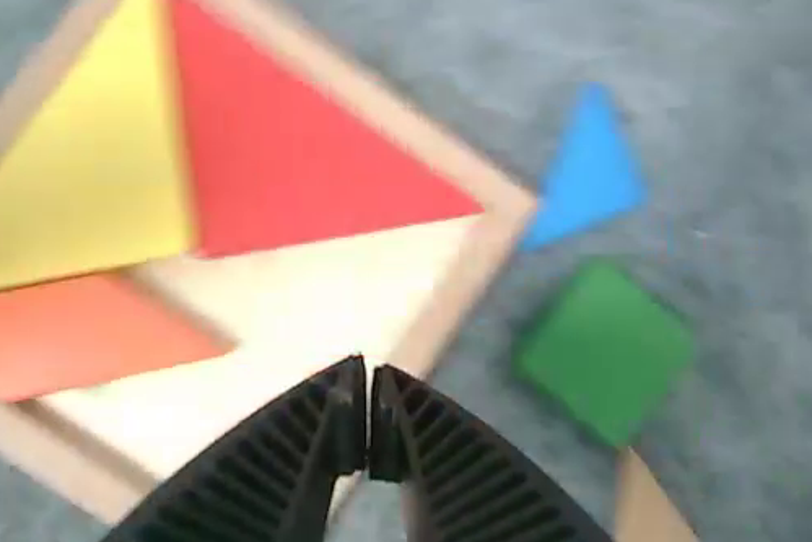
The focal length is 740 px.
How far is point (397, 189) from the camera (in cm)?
18.0
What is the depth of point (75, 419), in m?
0.18
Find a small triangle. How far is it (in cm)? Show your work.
Pixel: (589, 173)
Endpoints: (551, 163), (643, 198)
Apparent span = sqrt((643 - 551)^2 + (198 - 163)^2) = 98 px
Actual span: about 2.5 cm
Depth = focal length * actual span / apparent span = 740 * 2.5 / 98 = 18.9 cm
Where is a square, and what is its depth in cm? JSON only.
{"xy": [602, 349], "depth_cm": 18.2}
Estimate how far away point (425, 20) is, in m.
0.19
